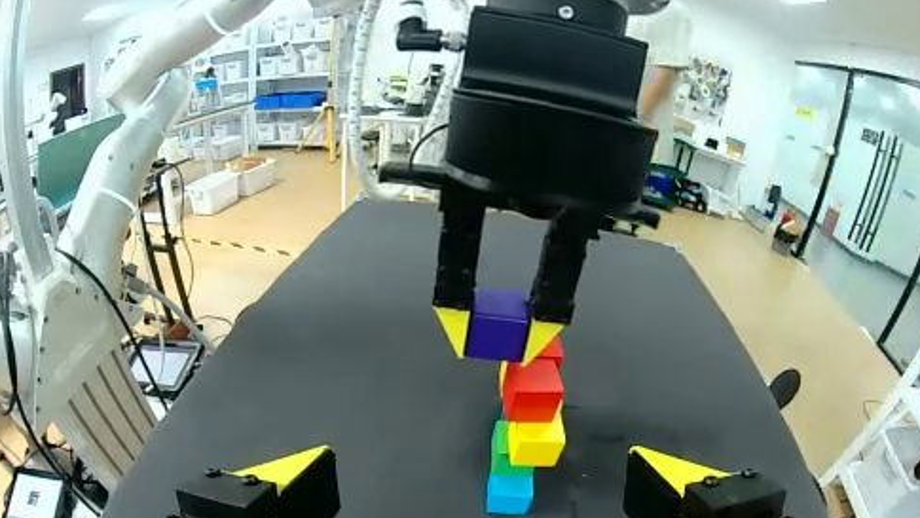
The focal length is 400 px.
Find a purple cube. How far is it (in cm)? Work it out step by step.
Position in the image: (503, 312)
Opposite edges: (494, 359), (505, 291)
Size in the image = √((505 - 494)² + (359 - 291)²) = 69 px
Real size ≈ 3.9 cm
Distance = focal length × real size / size in the image = 400 × 3.9 / 69 = 22.6 cm
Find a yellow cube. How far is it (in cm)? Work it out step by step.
Position in the image: (535, 444)
Opposite edges: (509, 438), (564, 438)
Size in the image = 564 - 509 = 55 px
Real size ≈ 3.4 cm
Distance = focal length × real size / size in the image = 400 × 3.4 / 55 = 24.7 cm
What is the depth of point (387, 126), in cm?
262.5
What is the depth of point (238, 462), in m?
0.266
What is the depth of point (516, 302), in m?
0.231
